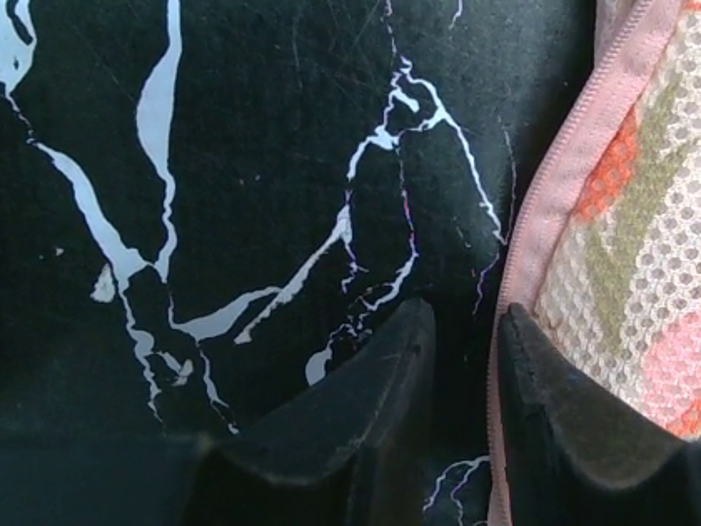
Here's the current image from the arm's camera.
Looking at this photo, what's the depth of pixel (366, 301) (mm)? 150 millimetres.
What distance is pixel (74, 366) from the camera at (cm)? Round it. 16 centimetres.
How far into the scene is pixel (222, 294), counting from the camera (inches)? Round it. 6 inches.
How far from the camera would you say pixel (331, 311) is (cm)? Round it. 15 centimetres.
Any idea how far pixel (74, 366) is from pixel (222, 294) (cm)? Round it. 3 centimetres.
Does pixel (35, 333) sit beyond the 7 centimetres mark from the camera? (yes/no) Yes.
